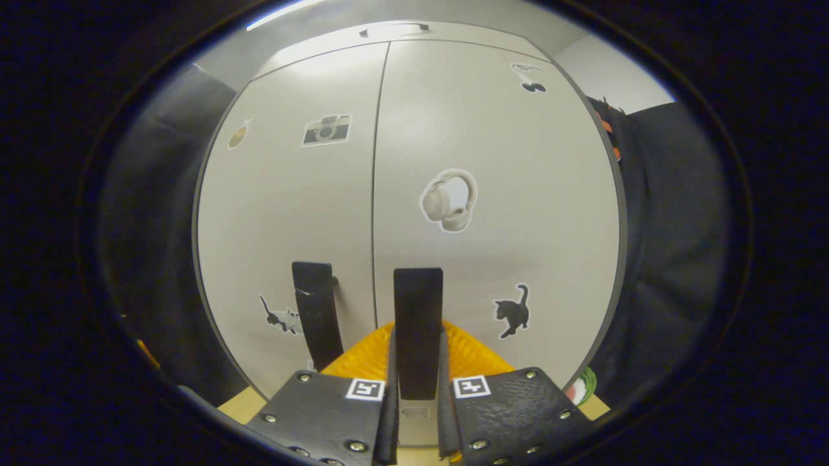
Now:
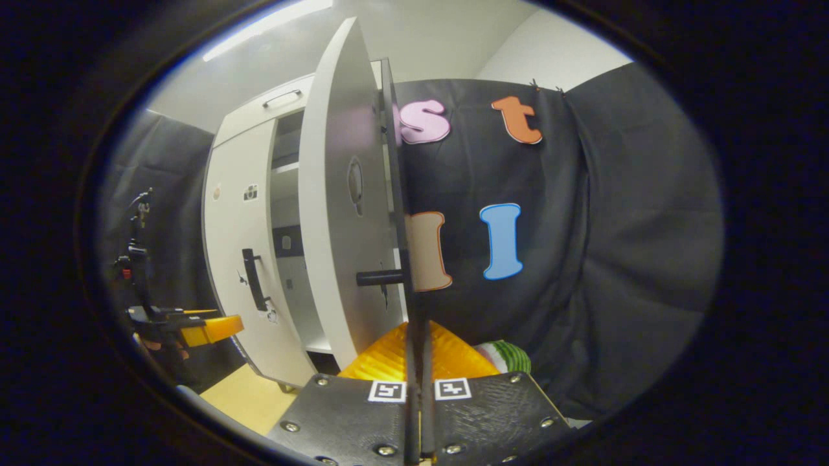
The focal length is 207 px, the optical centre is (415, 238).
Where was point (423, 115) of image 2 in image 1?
hidden
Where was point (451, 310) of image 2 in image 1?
hidden
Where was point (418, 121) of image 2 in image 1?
hidden
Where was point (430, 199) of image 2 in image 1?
hidden
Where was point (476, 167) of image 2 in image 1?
hidden
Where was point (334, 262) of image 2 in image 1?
moved
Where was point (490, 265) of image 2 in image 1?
hidden
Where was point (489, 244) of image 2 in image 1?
hidden
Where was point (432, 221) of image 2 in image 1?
hidden
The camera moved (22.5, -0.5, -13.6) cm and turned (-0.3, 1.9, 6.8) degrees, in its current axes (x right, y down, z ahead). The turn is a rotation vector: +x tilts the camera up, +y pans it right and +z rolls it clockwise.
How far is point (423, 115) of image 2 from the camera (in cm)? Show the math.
Same point in image 1: hidden, so can't triangulate
Depth by eye ≈ 61.7 cm
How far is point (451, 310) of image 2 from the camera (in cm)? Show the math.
Same point in image 1: hidden, so can't triangulate
Depth by eye ≈ 67.5 cm
